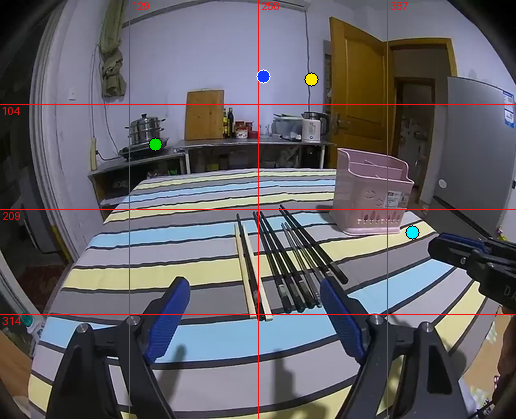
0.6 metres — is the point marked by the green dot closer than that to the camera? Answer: no
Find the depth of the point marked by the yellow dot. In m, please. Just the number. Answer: 1.471
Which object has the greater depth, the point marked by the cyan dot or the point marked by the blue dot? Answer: point marked by the blue dot
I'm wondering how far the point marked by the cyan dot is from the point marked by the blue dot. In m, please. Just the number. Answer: 1.723
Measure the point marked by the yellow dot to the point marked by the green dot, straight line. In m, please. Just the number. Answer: 1.523
